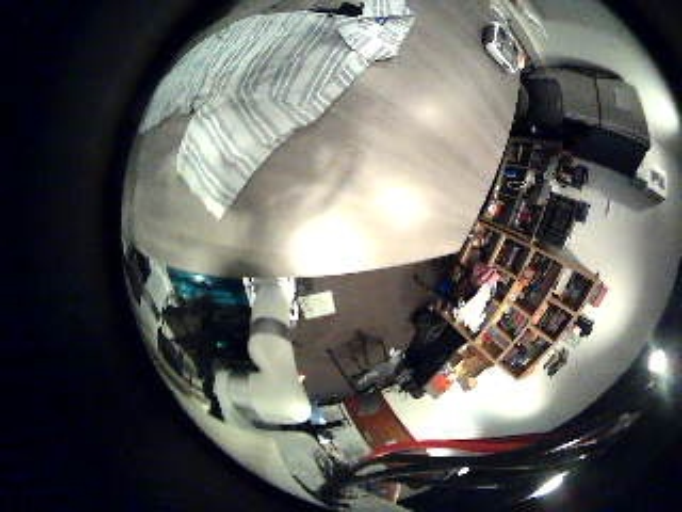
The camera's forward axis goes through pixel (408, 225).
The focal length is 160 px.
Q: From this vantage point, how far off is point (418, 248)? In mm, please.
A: 438 millimetres
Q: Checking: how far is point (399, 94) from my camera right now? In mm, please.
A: 252 millimetres
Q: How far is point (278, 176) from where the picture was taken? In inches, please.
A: 7.9 inches
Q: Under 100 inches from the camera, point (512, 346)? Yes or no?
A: yes
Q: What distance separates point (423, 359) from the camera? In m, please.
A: 2.057 metres
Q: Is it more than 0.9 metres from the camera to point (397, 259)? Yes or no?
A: no
